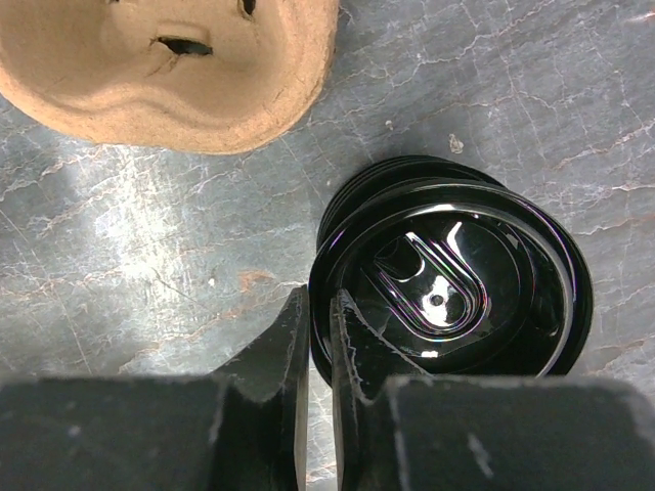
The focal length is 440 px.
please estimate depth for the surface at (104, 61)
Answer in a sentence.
The z-distance from the camera to the surface at (104, 61) is 14.6 cm.
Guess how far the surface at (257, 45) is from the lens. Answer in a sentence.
Relative to the camera, the surface at (257, 45) sits at a depth of 15.7 cm.
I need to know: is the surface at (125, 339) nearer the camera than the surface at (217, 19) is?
No.
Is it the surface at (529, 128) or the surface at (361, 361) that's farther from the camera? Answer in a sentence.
Between the surface at (529, 128) and the surface at (361, 361), the more distant from the lens is the surface at (529, 128).
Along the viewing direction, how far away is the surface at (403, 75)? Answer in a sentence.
The estimated depth of the surface at (403, 75) from the camera is 20.5 cm.
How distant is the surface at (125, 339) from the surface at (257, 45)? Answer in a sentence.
Between the surface at (257, 45) and the surface at (125, 339), the distance is 17.9 cm.
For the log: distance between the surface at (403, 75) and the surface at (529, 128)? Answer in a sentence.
The 3D distance between the surface at (403, 75) and the surface at (529, 128) comes to 6.8 cm.
